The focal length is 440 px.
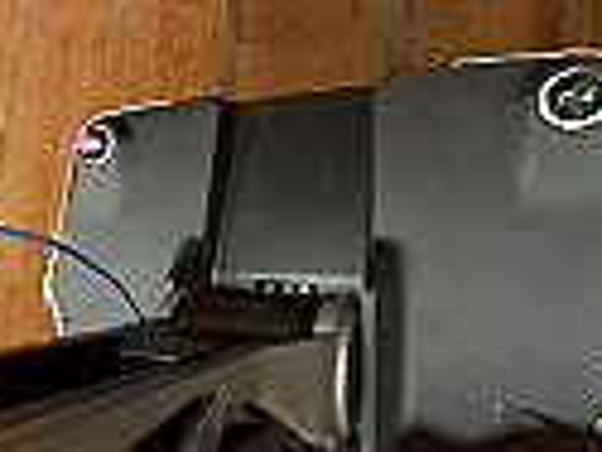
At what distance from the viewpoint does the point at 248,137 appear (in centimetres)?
53.6

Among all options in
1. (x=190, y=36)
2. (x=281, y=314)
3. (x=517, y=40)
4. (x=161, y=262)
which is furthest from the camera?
(x=190, y=36)

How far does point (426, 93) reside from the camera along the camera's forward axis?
0.423 m

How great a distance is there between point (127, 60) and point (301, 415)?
35.56 inches

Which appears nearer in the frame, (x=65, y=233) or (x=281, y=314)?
(x=281, y=314)

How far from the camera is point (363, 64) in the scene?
0.743m

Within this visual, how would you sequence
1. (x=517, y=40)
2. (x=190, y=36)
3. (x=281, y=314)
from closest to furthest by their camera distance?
(x=281, y=314)
(x=517, y=40)
(x=190, y=36)

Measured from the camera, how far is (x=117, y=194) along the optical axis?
541 mm

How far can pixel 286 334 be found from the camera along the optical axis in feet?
1.063

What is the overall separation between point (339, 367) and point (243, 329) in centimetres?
7.7

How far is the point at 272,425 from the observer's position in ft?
0.923

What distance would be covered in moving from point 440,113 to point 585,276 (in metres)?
0.188

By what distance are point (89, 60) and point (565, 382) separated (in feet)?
3.542

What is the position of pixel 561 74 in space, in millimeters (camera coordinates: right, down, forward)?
(228, -133, 385)

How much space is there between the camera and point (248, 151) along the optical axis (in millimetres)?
531

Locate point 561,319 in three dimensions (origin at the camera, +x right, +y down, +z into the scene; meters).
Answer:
(0.212, 0.077, 0.359)

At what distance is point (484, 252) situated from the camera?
1.261 feet

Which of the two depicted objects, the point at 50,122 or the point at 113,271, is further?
the point at 50,122

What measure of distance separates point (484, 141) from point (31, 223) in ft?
3.237

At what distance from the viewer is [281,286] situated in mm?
470

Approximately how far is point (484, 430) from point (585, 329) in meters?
0.115

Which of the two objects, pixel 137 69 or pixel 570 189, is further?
pixel 137 69

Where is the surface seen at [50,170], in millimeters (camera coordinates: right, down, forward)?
(-588, -130, 1011)
